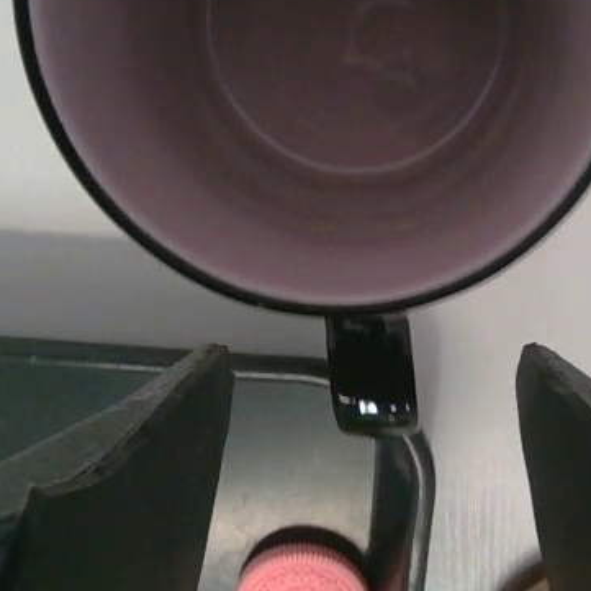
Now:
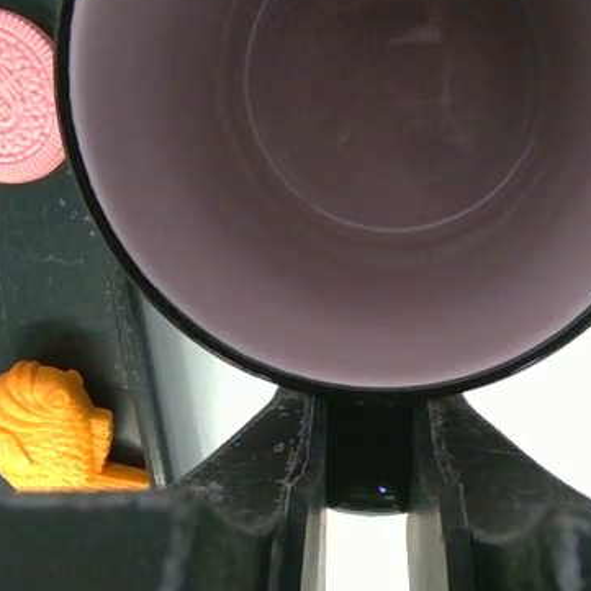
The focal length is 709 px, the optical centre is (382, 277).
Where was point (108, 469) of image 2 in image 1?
out of view
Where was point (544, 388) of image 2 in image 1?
out of view
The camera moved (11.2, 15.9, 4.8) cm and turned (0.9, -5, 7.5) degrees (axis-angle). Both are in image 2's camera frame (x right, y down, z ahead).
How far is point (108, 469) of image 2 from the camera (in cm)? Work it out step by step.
In image 1: out of view, so can't triangulate
Depth: about 21.4 cm
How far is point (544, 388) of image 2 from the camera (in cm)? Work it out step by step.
In image 1: out of view, so can't triangulate
Depth: about 20.8 cm
